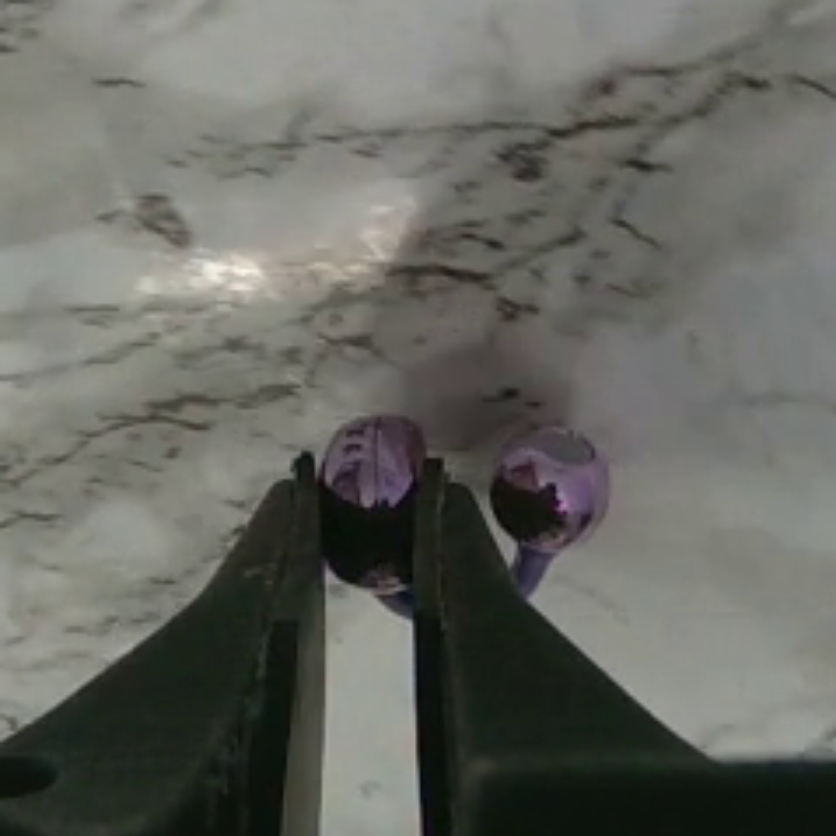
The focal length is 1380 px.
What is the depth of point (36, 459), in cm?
17.4
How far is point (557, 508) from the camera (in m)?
0.15
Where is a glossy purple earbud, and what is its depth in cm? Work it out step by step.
Location: (554, 480)
Endpoints: (497, 458), (579, 540)
Apparent span = √((579 − 497)² + (540 − 458)²) = 116 px
Real span ≈ 1.3 cm
Depth = focal length × real span ÷ apparent span = 1380 × 1.3 ÷ 116 = 15.5 cm
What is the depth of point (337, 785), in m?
0.19
